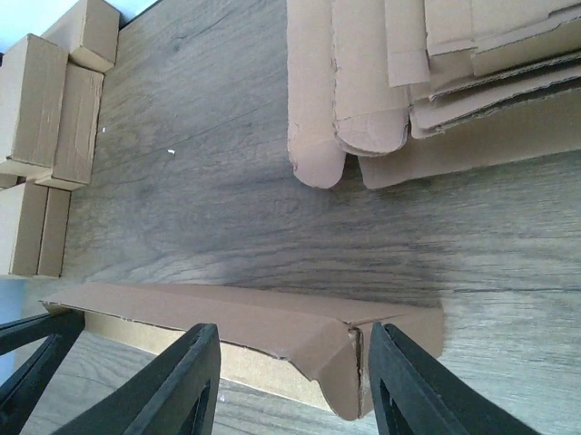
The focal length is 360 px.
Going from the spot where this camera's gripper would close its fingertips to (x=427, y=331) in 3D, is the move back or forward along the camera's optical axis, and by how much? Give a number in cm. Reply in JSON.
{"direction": "forward", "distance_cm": 10.4}

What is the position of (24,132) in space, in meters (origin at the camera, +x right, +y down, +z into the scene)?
(-0.353, -0.113, 0.468)

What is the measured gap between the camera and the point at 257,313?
157 millimetres

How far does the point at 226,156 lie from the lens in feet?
1.222

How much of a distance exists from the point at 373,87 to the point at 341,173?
0.072m

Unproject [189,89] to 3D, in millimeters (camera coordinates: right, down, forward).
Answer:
(-121, -156, 427)

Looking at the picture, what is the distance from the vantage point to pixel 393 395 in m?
0.061

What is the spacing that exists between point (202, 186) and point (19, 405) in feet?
0.795

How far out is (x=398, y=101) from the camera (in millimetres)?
263

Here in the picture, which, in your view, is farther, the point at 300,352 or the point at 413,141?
the point at 413,141

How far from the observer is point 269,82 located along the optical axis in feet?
1.159

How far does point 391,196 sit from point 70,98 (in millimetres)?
501

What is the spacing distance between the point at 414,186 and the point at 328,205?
71 mm

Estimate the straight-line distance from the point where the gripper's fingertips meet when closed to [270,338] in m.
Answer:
0.033

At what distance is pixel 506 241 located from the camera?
0.713 ft

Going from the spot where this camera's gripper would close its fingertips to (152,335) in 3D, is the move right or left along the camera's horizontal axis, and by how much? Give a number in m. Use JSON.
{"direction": "left", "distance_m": 0.068}

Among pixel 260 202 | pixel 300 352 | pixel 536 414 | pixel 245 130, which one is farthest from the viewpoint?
pixel 245 130

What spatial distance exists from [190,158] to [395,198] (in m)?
0.246

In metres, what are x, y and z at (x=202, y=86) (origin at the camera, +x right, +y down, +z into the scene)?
(-0.101, -0.154, 0.413)

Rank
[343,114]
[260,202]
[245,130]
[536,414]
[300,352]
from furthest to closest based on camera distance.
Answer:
[245,130] → [260,202] → [343,114] → [536,414] → [300,352]

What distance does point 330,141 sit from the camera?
0.968ft

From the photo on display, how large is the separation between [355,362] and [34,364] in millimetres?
200

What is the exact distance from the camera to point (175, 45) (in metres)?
0.460

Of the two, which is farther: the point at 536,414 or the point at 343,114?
the point at 343,114

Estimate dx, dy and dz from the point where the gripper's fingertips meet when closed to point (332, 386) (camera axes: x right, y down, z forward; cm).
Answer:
(1.3, 2.1, 2.0)

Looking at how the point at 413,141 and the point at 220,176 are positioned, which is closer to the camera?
the point at 413,141

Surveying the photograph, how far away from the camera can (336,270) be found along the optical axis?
0.280 metres
